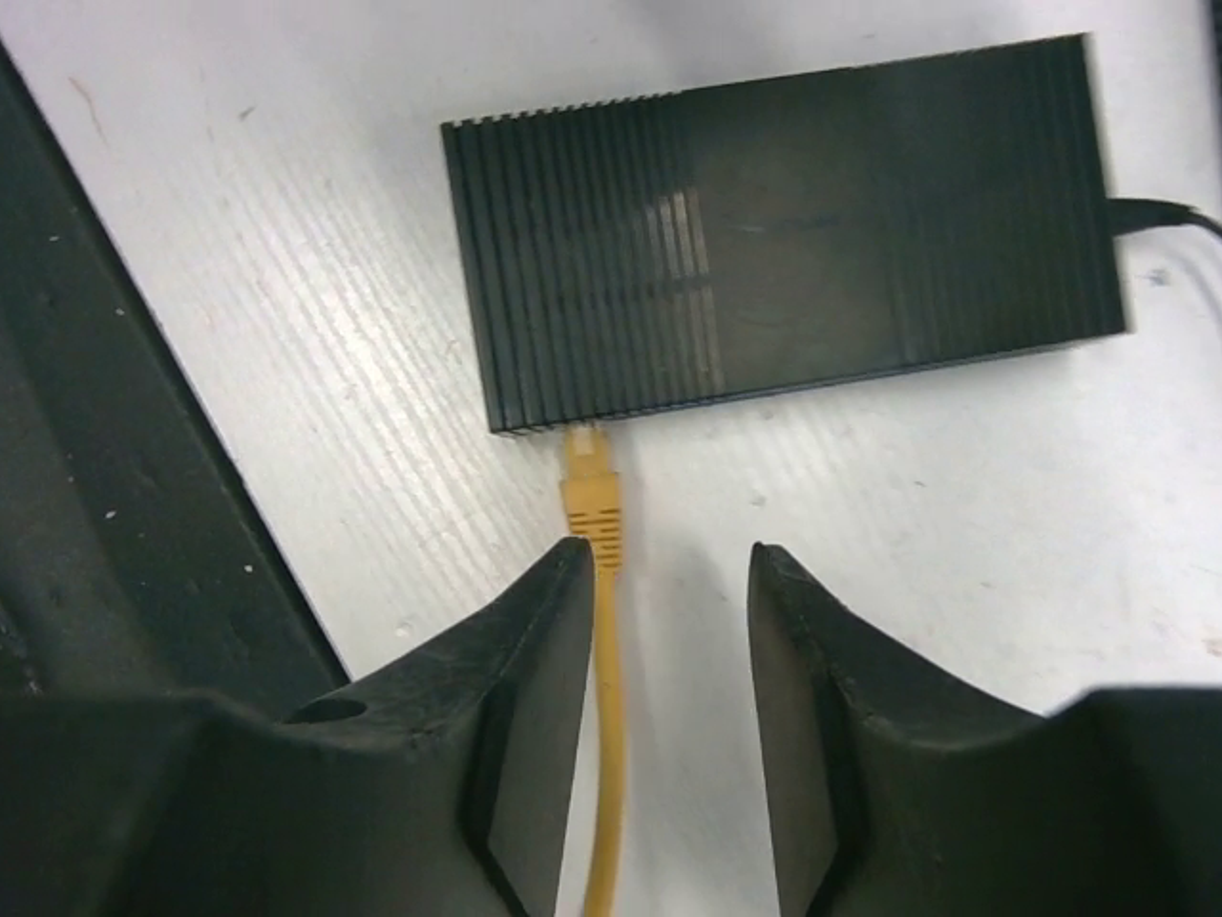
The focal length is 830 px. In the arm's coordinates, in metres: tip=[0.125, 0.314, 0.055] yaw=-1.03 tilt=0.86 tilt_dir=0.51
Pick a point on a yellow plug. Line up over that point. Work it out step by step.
Yellow plug: pixel (592, 495)
Spot straight below the gripper: (664, 531)
Gap right in the image ~ -0.016 m
Gap up in the image ~ 0.010 m
Image right, in the arm's axes = (cos(yaw), sin(yaw)) = (cos(-1.03), sin(-1.03)) = (0.515, -0.857)
Image up, in the arm's axes = (-sin(yaw), cos(yaw)) = (0.857, 0.515)
Move = gap right * image right + gap up * image up = -0.016 * (0.515, -0.857) + 0.010 * (0.857, 0.515) = (0.000, 0.019) m
New position = tip + move = (0.125, 0.314) + (0.000, 0.019) = (0.125, 0.333) m
Length of the move = sqrt(0.000**2 + 0.019**2) = 0.019 m
Lined up before moving (within 0.02 m)? 0.019 < 0.02, so yes
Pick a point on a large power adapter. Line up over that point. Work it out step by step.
Large power adapter: pixel (755, 237)
Spot straight below the gripper: (664, 531)
Gap right in the image ~ 0.019 m
Gap up in the image ~ 0.064 m
Image right, in the arm's axes = (cos(yaw), sin(yaw)) = (cos(-1.03), sin(-1.03)) = (0.515, -0.857)
Image up, in the arm's axes = (-sin(yaw), cos(yaw)) = (0.857, 0.515)
Move = gap right * image right + gap up * image up = 0.019 * (0.515, -0.857) + 0.064 * (0.857, 0.515) = (0.065, 0.017) m
New position = tip + move = (0.125, 0.314) + (0.065, 0.017) = (0.190, 0.331) m
Length of the move = sqrt(0.065**2 + 0.017**2) = 0.067 m
Lined up before moving (within 0.02 m)? 0.067 >= 0.02, so no
